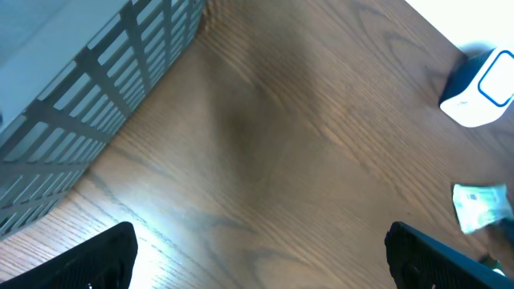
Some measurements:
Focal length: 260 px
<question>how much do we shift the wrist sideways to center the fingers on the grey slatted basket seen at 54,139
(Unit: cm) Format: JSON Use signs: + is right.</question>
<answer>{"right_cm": -14.3}</answer>
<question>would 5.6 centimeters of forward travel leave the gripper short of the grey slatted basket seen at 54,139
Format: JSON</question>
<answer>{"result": true}</answer>
